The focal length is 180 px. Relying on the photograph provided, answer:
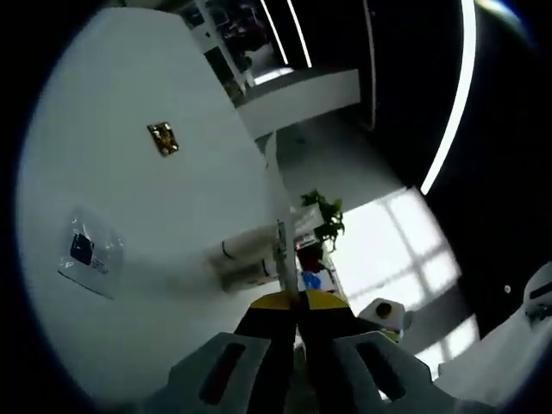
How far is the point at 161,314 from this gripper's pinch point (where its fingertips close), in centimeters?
14.2

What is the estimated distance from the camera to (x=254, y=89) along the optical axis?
2368 mm

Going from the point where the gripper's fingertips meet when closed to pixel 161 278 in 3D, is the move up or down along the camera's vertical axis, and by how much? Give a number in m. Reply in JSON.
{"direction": "down", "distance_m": 0.022}

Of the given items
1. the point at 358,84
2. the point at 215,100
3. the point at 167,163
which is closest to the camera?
the point at 167,163

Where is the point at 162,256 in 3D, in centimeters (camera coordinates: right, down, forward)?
(-15.2, 5.1, 16.8)

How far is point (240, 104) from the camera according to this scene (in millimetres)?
2263

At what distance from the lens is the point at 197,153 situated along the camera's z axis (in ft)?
1.11

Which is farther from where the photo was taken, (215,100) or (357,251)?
(357,251)

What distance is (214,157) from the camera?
1.401 ft

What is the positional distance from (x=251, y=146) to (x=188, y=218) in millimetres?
863

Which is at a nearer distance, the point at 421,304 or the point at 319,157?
the point at 421,304

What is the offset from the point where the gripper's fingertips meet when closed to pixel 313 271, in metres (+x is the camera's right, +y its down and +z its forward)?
(0.121, 0.297, 0.917)

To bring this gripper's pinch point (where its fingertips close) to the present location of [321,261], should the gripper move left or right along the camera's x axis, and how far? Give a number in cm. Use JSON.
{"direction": "right", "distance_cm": 19.2}

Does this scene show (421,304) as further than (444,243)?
No

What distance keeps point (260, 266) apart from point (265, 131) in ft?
9.70

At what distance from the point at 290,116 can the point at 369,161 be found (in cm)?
153.0

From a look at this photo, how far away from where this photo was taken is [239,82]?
6.321ft

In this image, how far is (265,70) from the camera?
426.8cm

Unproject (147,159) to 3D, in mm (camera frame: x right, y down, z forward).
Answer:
(-203, -74, 184)

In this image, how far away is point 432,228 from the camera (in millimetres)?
2202

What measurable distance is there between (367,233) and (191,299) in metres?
2.52

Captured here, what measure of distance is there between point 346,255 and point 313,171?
147.6 centimetres

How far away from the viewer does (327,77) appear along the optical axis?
215.8 cm

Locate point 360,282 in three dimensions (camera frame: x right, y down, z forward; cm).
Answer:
(87.6, 92.0, 217.2)

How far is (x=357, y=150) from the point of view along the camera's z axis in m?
3.00

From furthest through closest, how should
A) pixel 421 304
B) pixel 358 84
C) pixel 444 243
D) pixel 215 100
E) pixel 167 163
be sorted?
pixel 358 84 > pixel 444 243 > pixel 421 304 > pixel 215 100 > pixel 167 163

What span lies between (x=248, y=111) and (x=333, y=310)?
2.87m
